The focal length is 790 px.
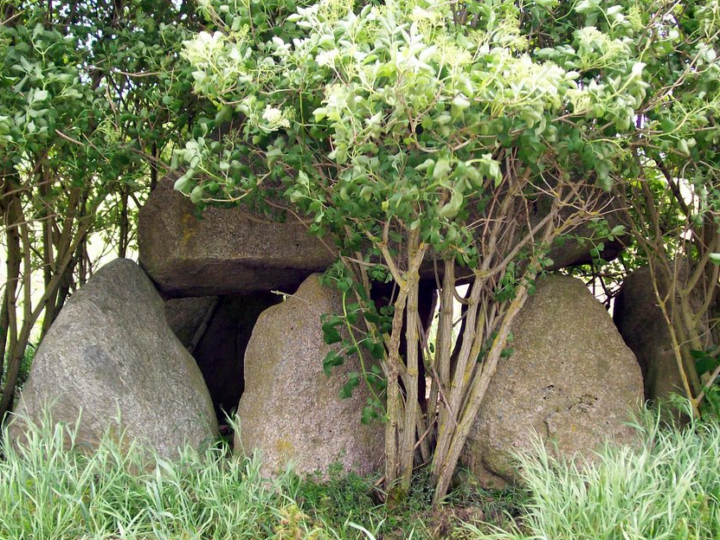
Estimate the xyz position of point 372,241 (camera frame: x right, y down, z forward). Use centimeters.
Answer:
(6, -12, 344)

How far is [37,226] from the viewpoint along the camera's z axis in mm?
5271

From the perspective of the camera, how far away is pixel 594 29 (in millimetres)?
3003

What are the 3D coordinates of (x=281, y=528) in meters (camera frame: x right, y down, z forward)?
(-0.33, 1.10, 3.37)

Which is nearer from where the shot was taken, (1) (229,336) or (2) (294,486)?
(2) (294,486)

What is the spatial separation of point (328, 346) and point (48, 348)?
4.79ft

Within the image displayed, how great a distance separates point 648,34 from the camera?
130 inches

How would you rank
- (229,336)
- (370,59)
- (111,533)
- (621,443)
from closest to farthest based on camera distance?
(370,59)
(111,533)
(621,443)
(229,336)

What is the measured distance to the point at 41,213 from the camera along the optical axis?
182 inches

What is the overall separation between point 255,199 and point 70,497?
1.53 metres

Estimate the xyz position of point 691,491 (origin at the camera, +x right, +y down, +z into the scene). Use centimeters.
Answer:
(138, 92, 326)

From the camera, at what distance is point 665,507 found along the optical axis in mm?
3163

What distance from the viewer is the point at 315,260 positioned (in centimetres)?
458

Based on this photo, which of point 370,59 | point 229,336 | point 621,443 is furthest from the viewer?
point 229,336

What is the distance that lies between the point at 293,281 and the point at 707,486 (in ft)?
8.45

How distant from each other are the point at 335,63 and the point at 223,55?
0.58 meters

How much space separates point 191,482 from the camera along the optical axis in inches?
142

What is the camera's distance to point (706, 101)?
342 cm

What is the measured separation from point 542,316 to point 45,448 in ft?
8.70

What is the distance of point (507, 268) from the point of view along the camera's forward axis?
12.6 feet

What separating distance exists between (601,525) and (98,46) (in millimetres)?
3270

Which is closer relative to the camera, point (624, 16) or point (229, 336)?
point (624, 16)

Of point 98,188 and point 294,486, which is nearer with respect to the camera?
point 294,486
